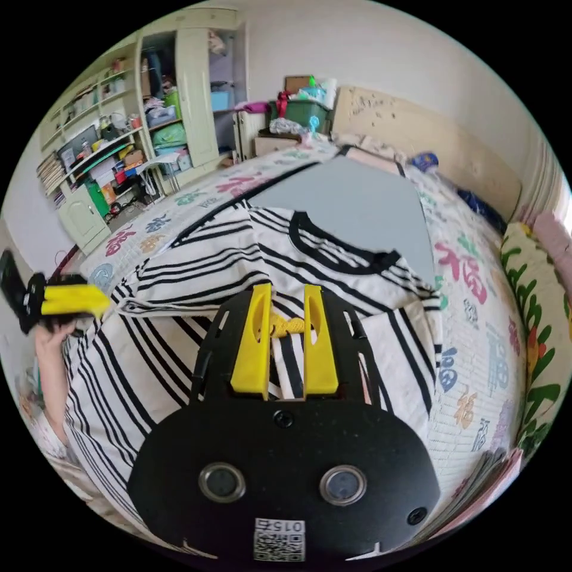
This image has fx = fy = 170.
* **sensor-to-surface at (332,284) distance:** 13.0 inches.
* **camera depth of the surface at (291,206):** 20.6 inches.
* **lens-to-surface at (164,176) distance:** 80.2 inches.
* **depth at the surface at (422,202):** 27.9 inches.
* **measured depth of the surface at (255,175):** 29.5 inches.
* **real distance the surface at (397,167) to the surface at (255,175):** 54.5 inches.
